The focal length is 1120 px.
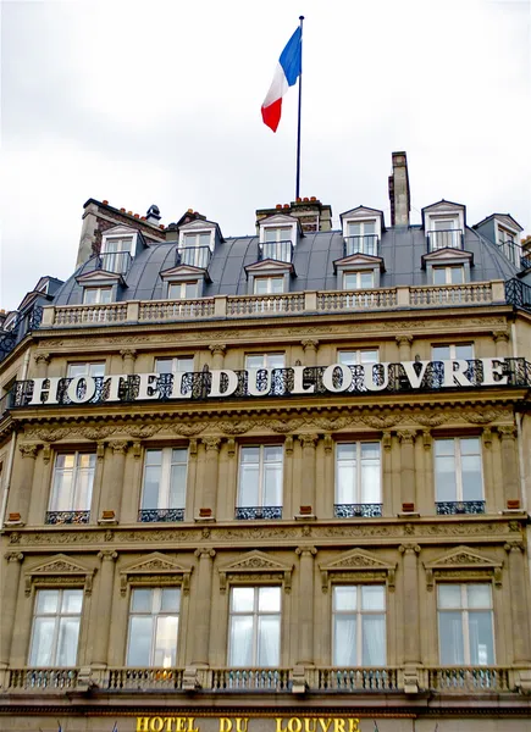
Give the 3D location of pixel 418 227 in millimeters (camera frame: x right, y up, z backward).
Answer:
(5322, 4832, -38969)

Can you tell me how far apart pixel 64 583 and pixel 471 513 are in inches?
463

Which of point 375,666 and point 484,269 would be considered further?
point 484,269

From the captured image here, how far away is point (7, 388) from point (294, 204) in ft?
43.0

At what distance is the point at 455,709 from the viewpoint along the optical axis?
28188 mm

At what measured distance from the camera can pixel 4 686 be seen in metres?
30.7

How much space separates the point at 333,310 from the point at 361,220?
5.00 meters

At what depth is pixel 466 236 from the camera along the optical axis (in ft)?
123

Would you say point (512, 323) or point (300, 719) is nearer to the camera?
point (300, 719)

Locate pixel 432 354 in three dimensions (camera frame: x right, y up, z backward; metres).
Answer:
(5.11, 0.35, -34.16)

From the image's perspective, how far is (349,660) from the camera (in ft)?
97.9

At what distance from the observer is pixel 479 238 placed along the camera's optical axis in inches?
1467

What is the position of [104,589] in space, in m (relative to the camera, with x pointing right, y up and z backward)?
(-4.56, -6.34, -31.64)

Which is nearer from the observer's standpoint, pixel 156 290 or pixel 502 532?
pixel 502 532

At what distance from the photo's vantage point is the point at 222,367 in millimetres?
34969

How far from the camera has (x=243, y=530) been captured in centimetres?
3181

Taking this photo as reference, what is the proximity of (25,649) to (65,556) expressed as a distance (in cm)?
280

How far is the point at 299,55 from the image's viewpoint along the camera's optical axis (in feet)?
142

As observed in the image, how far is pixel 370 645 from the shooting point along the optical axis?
2997 cm

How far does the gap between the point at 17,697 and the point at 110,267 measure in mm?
15753

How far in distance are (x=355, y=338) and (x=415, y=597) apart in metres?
8.42
